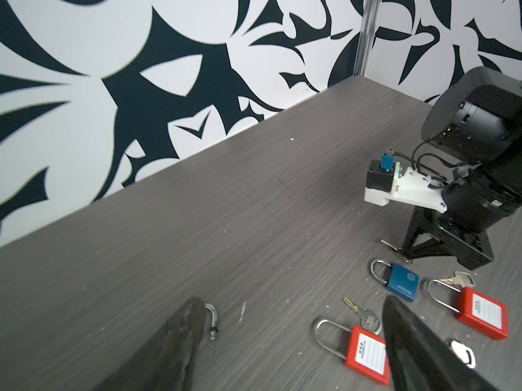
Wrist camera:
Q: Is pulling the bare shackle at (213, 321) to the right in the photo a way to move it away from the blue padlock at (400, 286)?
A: no
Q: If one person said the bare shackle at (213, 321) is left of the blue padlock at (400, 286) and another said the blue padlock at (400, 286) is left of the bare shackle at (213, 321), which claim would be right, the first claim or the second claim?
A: the first claim
